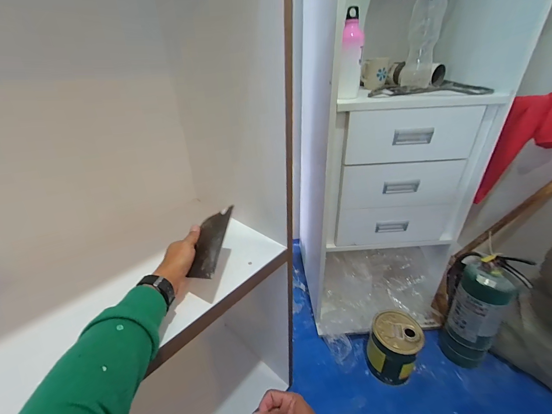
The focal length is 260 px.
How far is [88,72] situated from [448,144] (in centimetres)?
100.3

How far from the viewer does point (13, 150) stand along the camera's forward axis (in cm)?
54.3

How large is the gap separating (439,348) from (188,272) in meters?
1.050

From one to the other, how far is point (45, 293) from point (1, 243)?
0.135 meters

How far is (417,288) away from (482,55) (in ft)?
2.749

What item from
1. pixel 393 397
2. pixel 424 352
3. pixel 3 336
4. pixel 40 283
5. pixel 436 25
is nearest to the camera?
pixel 3 336

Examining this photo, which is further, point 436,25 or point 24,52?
point 436,25

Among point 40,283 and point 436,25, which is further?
point 436,25

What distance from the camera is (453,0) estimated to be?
0.878 meters

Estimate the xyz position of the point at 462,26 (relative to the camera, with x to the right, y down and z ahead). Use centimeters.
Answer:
(63.1, -61.2, 86.8)

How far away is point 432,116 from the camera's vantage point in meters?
0.783

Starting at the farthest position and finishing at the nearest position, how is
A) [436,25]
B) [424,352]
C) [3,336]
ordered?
[424,352] → [436,25] → [3,336]

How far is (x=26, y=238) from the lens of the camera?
0.557 m

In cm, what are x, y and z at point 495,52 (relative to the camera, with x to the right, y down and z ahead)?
(61.7, -43.3, 71.8)

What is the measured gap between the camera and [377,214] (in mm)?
834

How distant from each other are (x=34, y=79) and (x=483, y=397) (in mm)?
1552

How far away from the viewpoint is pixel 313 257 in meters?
1.155

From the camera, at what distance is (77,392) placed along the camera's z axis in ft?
0.801

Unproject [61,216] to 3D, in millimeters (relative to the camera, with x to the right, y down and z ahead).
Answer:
(-512, 21, 610)

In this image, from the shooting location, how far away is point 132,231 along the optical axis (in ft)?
2.339

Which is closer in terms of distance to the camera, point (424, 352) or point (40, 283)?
point (40, 283)

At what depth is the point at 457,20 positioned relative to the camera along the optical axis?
85.8cm

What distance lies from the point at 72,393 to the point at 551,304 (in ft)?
3.908
